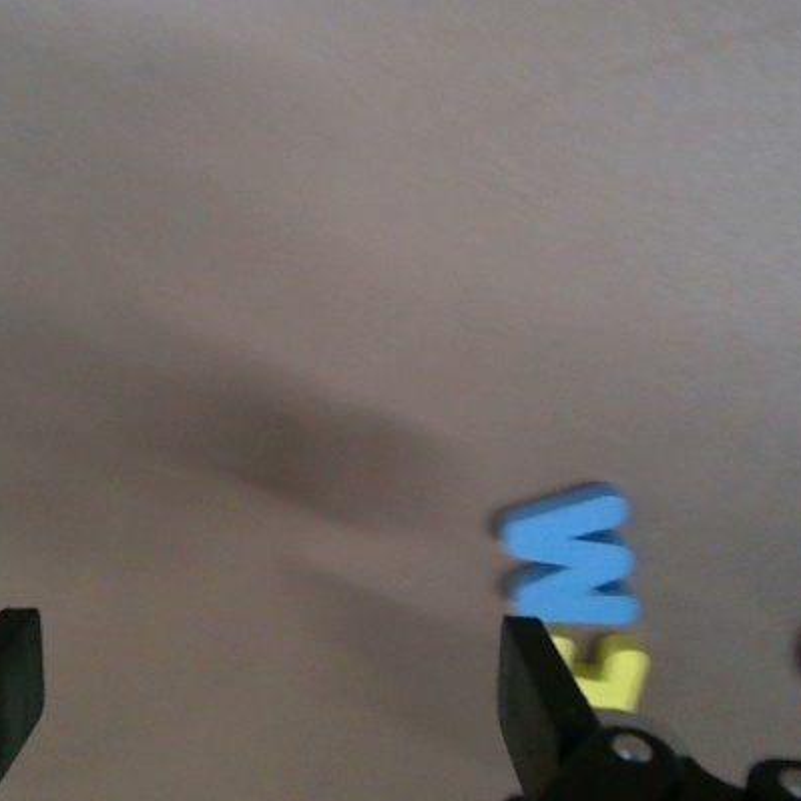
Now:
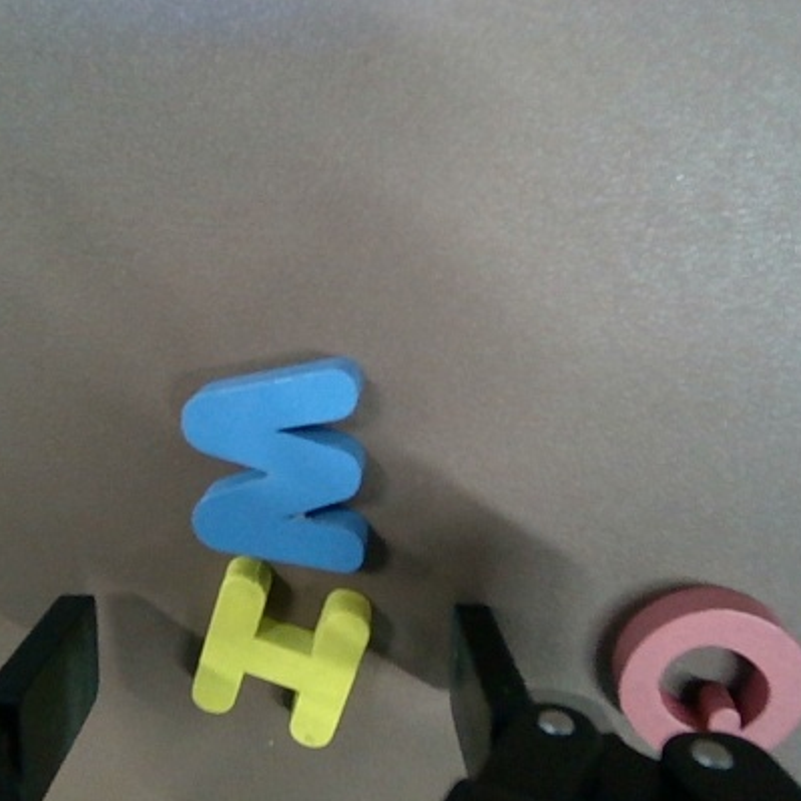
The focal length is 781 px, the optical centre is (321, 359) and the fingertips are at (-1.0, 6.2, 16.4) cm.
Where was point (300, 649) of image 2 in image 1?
[593, 677]
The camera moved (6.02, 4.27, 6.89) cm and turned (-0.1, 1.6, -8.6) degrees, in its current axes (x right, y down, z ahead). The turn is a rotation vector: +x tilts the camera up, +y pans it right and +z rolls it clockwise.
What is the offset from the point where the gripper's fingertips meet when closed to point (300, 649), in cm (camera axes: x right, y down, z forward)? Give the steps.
Same point in image 1: (593, 677)
Lens distortion: small
Without the rotation = (593, 677) rotated by (0.1, -1.6, 8.6) degrees = (519, 708)
Shift in x = 519 - 300 = 219 px
Pixels from centre = 519 - 321 = 198 px
Depth = (focal length * move right - pixels from centre * move ahead) / shift = (781 * 6.02 - 198 * 6.89) / 219 = (4701.62 - 1364.22) / 219 = 3337.4 / 219 = 15.2 cm
Right of the camera = (x - centre x) * depth / focal length = (300 - 321) * 15.2 / 781 = -0.4 cm
Down from the camera = (y - centre y) * depth / focal length = (649 - 359) * 15.2 / 781 = 5.6 cm
From the fingertips = (right, down, depth) - fingertips = (-0.4, 5.6, 15.2) - (-1.0, 6.2, 16.4) = (0.6, -0.6, -1.2) cm
Between the fingers? yes
